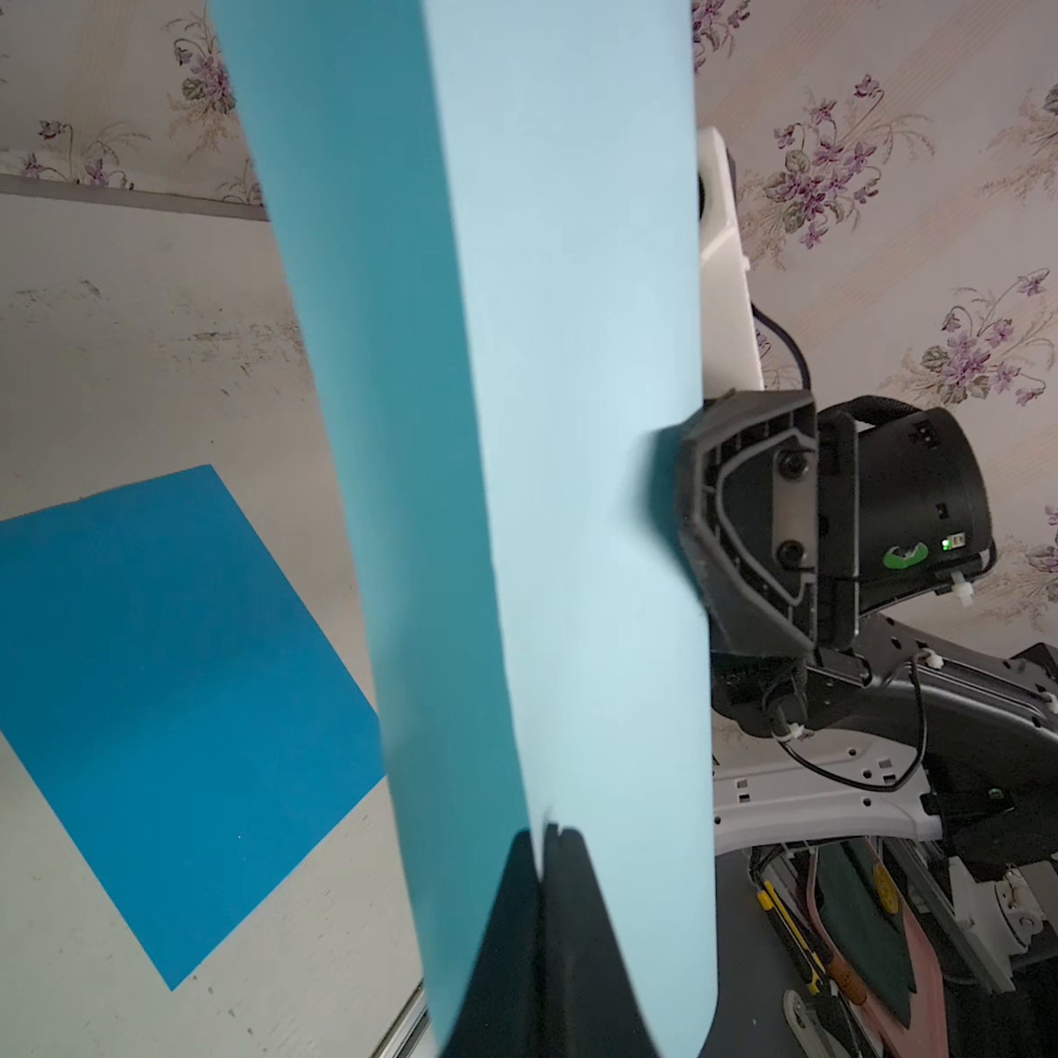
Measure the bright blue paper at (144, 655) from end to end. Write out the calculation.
Real span ≈ 29.9 cm
Opposite edges: (48, 508), (287, 873)
Span in the image = √((287 − 48)² + (873 − 508)²) = 436 px
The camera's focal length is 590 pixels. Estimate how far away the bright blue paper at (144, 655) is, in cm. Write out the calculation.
Depth = focal length × real span / span in the image = 590 × 29.9 / 436 = 40.5 cm
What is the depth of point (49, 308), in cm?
49.8
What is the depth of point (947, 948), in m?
1.10
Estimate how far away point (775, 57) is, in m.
0.60
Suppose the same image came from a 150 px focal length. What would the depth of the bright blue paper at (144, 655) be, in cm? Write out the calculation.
Depth = focal length × real span / span in the image = 150 × 29.9 / 436 = 10.3 cm
